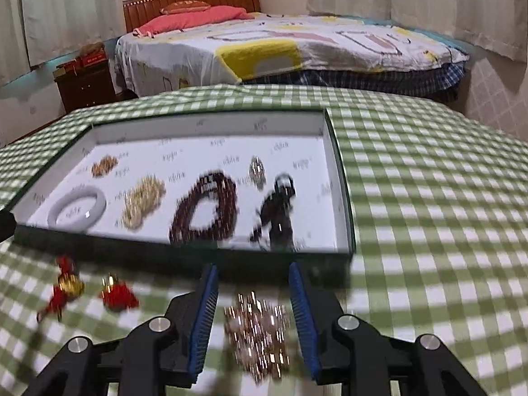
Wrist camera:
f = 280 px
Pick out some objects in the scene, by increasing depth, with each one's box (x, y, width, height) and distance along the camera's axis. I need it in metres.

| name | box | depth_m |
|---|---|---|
| red gold ornament | [99, 275, 40, 37] | 0.160 |
| red gold ornament | [37, 255, 48, 67] | 0.165 |
| black pendant necklace | [250, 173, 46, 76] | 0.212 |
| white bangle | [47, 186, 60, 46] | 0.223 |
| brown bead bracelet | [169, 171, 68, 72] | 0.238 |
| silver pendant | [249, 156, 17, 34] | 0.259 |
| white box | [10, 109, 345, 168] | 0.304 |
| red pillow | [133, 6, 121, 31] | 1.712 |
| brown wooden nightstand | [55, 60, 67, 54] | 1.751 |
| red pillow | [160, 0, 51, 14] | 1.803 |

